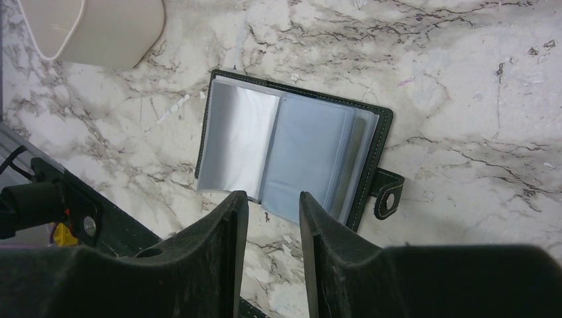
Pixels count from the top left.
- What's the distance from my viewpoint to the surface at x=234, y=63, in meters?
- Its depth is about 0.254 meters.
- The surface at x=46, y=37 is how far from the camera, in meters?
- 0.278 meters.
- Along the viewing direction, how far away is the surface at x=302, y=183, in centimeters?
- It's roughly 21.6 centimeters from the lens.
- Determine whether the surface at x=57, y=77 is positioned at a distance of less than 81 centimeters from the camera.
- yes
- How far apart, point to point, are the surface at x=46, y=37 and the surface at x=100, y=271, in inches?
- Around 13.6 inches, point to point.
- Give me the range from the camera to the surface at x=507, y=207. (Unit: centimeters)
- 16.9 centimeters or so.
